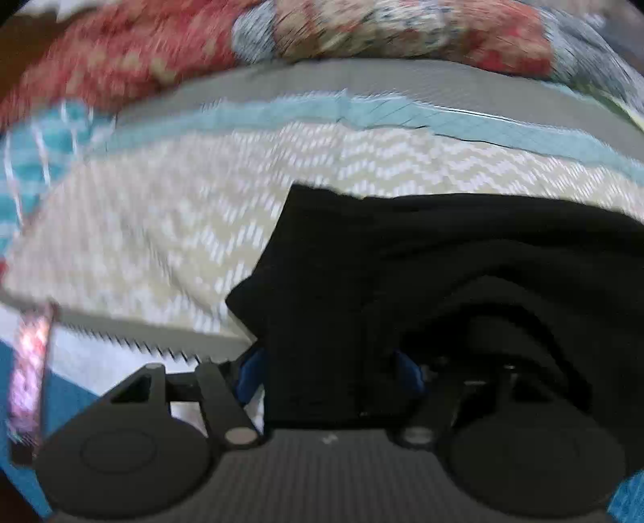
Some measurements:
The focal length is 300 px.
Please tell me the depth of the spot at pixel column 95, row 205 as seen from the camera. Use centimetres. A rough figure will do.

Roughly 26 centimetres.

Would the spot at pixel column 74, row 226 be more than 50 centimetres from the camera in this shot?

no

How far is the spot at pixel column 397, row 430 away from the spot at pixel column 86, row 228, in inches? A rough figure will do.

Just about 13 inches.

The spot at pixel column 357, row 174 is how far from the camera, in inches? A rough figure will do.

Somewhere near 9 inches.

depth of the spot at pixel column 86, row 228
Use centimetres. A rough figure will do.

It's roughly 23 centimetres from the lens.

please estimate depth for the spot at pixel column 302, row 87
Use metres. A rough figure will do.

Somewhere near 0.36 metres.

